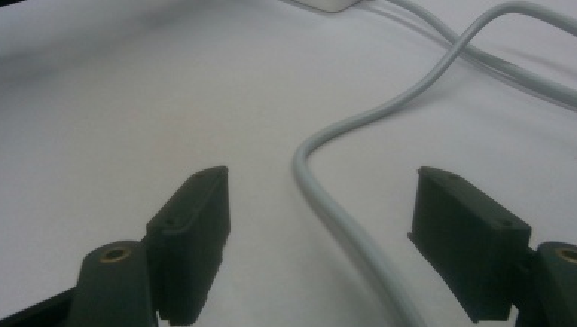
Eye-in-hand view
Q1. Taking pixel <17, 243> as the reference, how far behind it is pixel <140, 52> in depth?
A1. About 12.2 cm

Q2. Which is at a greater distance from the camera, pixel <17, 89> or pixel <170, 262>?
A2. Pixel <17, 89>

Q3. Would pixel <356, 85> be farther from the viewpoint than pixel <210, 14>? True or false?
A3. False

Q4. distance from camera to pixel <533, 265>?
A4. About 7.0 cm

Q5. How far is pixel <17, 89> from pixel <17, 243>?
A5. About 17.9 cm

